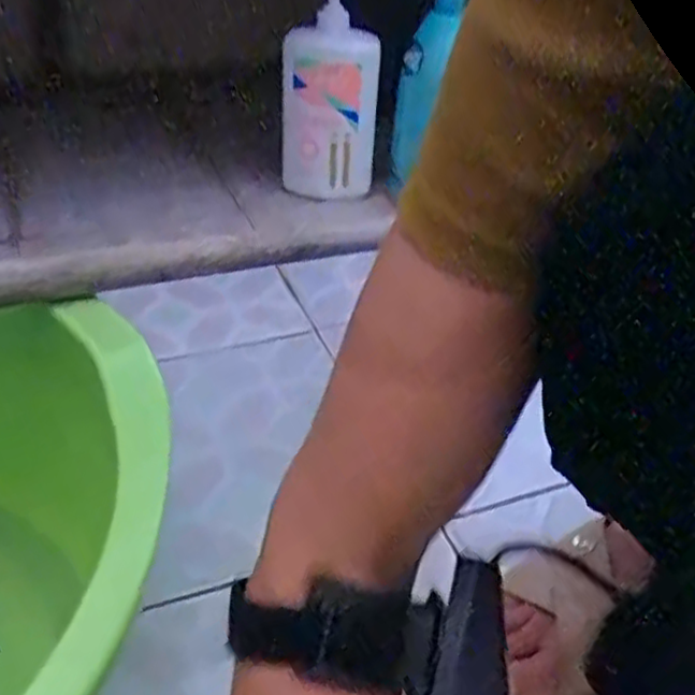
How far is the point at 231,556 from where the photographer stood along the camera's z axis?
527 mm

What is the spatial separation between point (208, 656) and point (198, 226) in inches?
16.62

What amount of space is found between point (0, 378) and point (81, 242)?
9.29 inches

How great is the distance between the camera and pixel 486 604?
0.303 metres

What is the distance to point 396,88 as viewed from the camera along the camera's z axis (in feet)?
2.747

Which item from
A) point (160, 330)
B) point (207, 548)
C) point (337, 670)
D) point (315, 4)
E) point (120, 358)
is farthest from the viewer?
point (315, 4)

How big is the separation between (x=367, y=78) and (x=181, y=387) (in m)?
0.396

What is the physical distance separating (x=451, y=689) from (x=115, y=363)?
0.717ft

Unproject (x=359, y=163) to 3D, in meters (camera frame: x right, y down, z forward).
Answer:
(0.013, -0.206, 0.870)

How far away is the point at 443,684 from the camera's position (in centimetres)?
29.1

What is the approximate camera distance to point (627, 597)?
0.376 metres

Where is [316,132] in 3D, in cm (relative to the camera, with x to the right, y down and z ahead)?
(-3.4, -23.4, 84.6)

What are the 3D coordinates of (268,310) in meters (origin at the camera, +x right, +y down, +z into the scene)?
(-0.074, -0.034, 0.722)

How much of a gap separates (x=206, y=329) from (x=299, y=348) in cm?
10.2

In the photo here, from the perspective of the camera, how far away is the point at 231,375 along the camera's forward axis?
0.652 metres

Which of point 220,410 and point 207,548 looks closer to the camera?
point 207,548

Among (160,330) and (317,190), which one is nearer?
(160,330)

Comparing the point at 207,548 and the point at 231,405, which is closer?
the point at 207,548

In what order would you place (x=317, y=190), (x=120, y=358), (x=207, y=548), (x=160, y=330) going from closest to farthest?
(x=120, y=358) → (x=207, y=548) → (x=160, y=330) → (x=317, y=190)

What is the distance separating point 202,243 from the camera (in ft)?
2.601

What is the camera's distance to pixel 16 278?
39.2 centimetres

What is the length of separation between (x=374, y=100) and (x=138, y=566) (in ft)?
2.118

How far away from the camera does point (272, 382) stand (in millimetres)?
637
